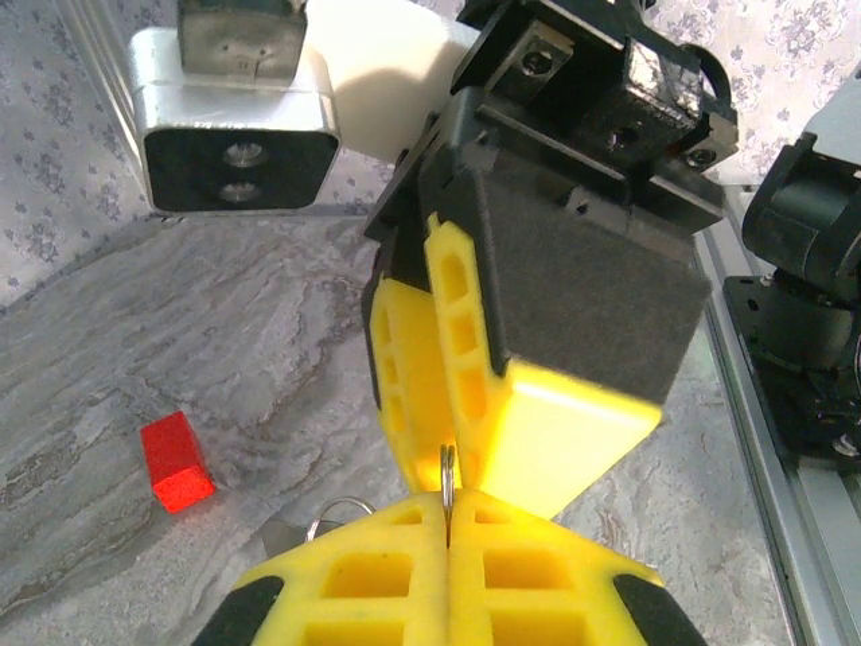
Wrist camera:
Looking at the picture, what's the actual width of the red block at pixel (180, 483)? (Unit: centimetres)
3.2

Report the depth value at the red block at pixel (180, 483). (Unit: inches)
13.0

